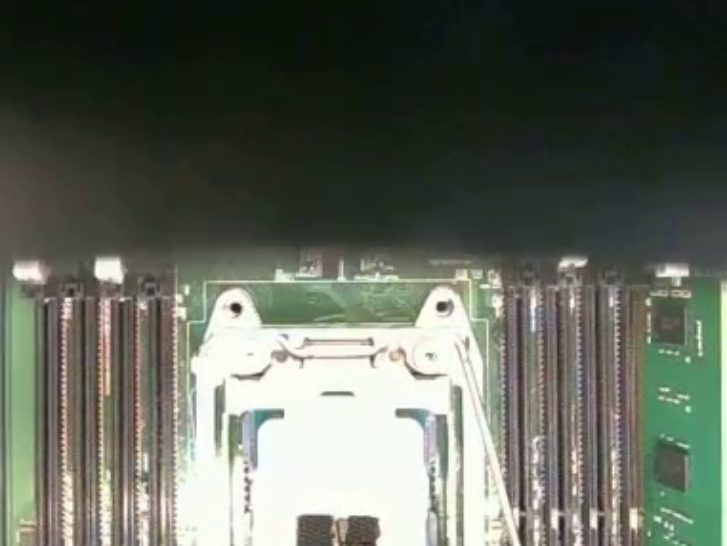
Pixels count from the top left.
In camera coordinates, the cpu cover at (329, 357) has a depth of 0.20m.
The point at (195, 342) is at a depth of 0.20m.
From the lens, the point at (247, 522) is about 0.20m away.
The depth at the point at (172, 277) is 0.20m.
The camera is separated from the point at (161, 356) by 0.20m.
By my estimate, the point at (124, 482) is 0.20m from the camera.
